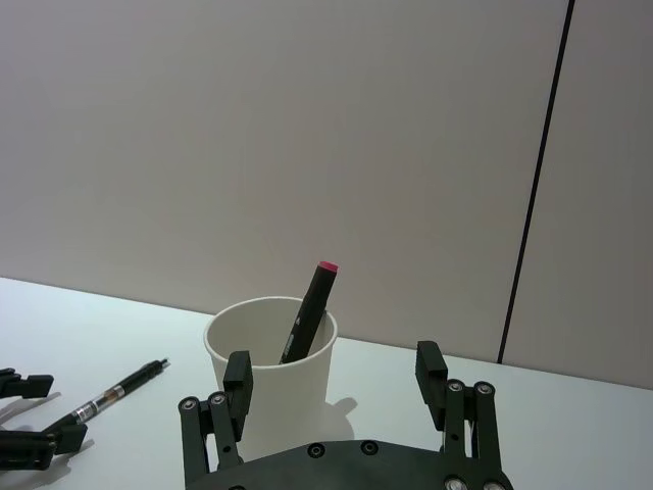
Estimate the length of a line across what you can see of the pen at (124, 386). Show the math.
Actual size ≈ 12.0 cm
Endpoints: (53, 432), (167, 360)
Size in the image = √((167 - 53)² + (432 - 360)²) = 135 px
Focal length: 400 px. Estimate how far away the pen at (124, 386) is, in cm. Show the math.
Distance from the camera = focal length · actual size / size in the image = 400 · 12.0 / 135 = 35.6 cm
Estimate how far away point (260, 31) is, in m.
0.36
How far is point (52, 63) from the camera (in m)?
0.43
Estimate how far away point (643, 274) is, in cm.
34.8
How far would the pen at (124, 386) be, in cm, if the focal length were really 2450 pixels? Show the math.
Distance from the camera = focal length · actual size / size in the image = 2450 · 12.0 / 135 = 217.8 cm
